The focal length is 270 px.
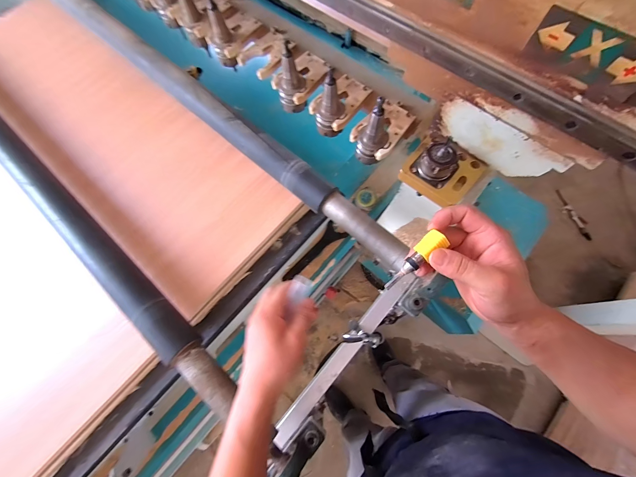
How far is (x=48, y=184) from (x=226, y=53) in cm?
46.4

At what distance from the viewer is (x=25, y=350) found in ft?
3.536

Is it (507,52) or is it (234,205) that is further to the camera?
(234,205)

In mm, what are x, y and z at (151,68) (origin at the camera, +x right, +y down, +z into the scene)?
(-412, -418, 672)

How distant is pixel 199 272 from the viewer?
592 mm

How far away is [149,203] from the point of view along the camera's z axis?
621 millimetres

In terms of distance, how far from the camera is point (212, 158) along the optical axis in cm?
66.7

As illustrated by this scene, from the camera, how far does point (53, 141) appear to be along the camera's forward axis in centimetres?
70.8

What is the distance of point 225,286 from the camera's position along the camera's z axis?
23.32 inches

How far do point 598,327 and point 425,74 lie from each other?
45.37 inches

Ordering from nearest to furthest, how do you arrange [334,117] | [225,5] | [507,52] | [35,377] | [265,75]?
1. [507,52]
2. [334,117]
3. [265,75]
4. [225,5]
5. [35,377]

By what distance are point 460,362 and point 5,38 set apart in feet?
6.743

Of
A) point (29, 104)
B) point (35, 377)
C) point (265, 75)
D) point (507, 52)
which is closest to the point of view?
point (507, 52)

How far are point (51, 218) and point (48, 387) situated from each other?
966 mm

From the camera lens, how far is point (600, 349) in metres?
0.256

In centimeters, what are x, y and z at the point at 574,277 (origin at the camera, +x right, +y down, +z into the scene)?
(144.7, 22.1, 153.6)

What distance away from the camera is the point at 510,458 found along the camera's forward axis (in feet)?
0.954

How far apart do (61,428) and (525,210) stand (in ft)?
6.086

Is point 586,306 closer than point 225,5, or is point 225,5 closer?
point 225,5

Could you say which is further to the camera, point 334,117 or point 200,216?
point 200,216

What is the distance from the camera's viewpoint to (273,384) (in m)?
0.288

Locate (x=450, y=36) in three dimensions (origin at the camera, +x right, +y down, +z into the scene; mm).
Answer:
(155, -235, 316)

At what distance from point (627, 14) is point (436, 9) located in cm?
16.5
